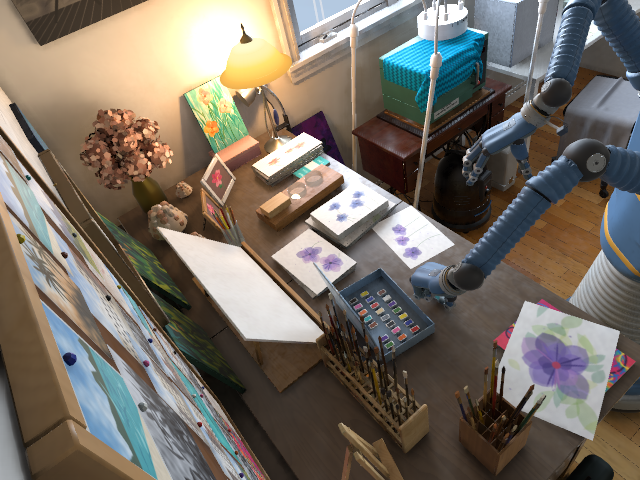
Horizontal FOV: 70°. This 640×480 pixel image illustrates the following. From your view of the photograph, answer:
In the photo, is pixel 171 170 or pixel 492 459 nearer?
pixel 492 459

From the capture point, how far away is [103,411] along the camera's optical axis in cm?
26.8

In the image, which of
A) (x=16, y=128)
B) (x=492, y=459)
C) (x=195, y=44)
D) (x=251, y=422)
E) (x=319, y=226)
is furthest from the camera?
(x=195, y=44)

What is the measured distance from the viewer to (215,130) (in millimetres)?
2316

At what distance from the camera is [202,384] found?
1205 mm

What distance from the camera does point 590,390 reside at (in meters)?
1.269

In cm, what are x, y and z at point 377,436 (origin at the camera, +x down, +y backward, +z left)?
(55.6, -130.5, -16.3)

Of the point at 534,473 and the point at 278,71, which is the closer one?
the point at 534,473

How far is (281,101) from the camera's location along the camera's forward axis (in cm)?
255.9

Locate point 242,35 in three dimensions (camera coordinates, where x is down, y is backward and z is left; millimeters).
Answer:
(-895, -2016, 339)

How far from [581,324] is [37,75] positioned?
2.151 meters

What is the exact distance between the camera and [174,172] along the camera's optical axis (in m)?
2.378

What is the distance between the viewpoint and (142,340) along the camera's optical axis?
64.9cm

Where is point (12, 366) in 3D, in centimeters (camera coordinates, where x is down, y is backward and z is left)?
(6.0, -21.8, 14.5)

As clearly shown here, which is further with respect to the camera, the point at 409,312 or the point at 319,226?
the point at 319,226

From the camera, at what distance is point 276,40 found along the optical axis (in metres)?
2.358

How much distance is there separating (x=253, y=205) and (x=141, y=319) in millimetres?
1335

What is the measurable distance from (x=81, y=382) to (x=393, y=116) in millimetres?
2681

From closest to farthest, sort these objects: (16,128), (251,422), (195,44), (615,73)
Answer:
(16,128) < (251,422) < (195,44) < (615,73)

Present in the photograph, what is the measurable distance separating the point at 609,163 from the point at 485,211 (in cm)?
186.2

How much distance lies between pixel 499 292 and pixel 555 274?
4.556 ft

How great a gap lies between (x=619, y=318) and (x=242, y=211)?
5.365 ft

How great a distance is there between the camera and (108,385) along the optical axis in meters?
0.316
